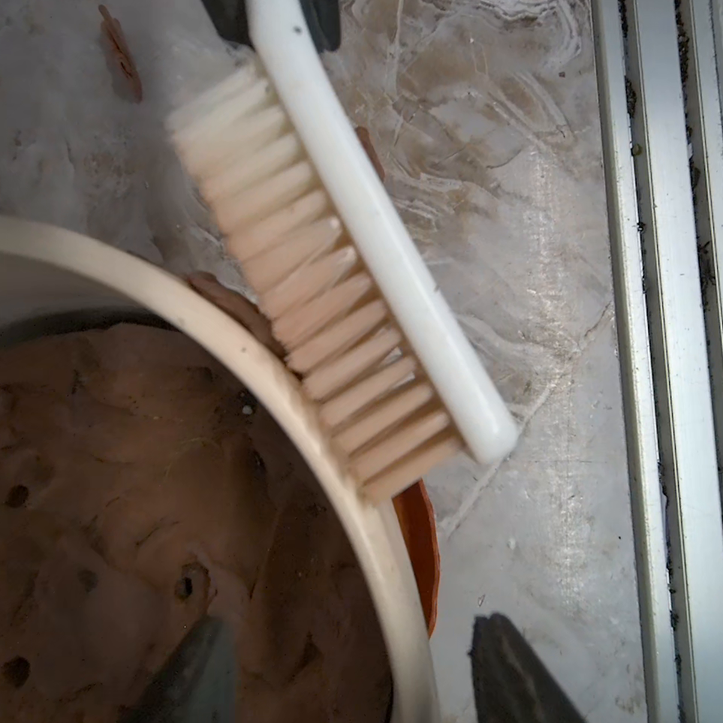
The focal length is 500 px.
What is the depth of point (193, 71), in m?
0.280
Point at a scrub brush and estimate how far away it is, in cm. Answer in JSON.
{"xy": [404, 396], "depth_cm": 9.2}
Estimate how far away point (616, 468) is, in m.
0.260
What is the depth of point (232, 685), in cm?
8.3
